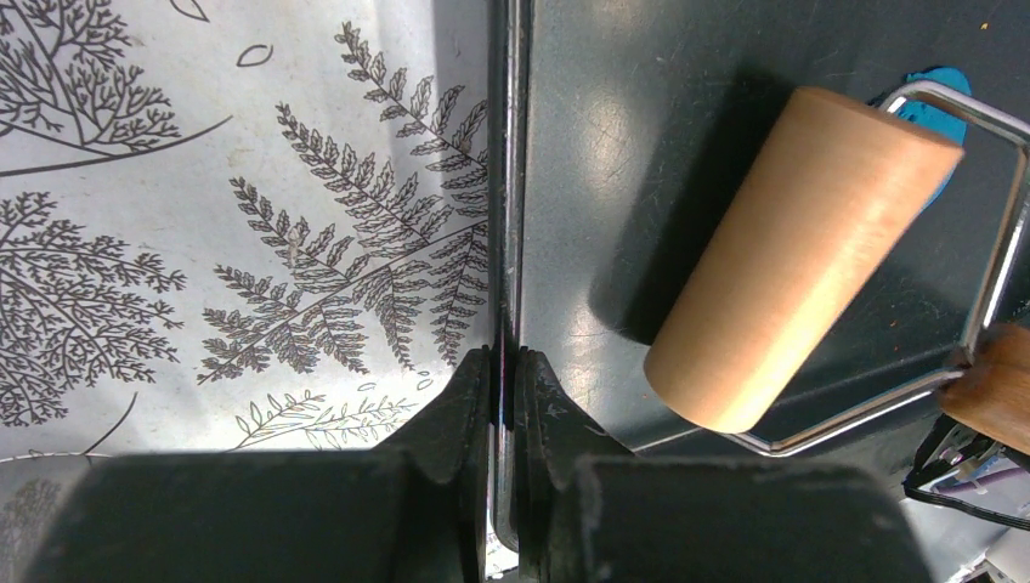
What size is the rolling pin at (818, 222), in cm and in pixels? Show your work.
Physical size ≈ 9.5 cm
Edges: (697, 424), (884, 113)
Size in the image = sqrt((884 - 697)^2 + (424 - 113)^2) = 363 px
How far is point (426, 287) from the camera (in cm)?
13.7
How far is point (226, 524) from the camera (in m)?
0.031
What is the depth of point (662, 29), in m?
0.122
